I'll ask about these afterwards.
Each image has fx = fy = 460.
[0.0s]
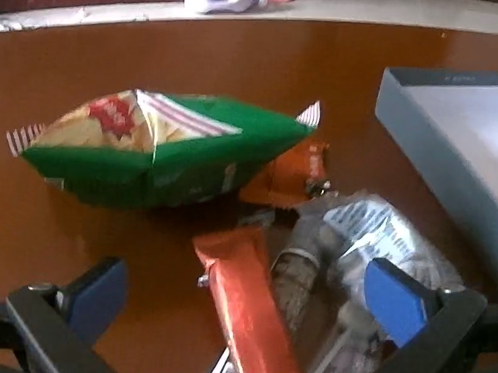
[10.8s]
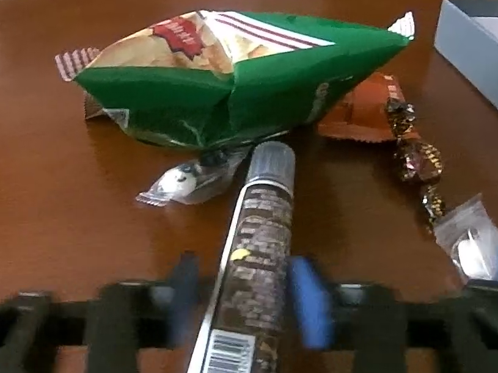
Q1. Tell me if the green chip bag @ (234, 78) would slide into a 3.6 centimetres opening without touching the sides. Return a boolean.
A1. false

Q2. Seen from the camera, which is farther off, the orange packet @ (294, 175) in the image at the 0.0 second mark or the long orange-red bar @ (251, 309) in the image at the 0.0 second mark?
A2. the orange packet

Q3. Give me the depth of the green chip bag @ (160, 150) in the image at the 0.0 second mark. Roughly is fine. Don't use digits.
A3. twenty centimetres

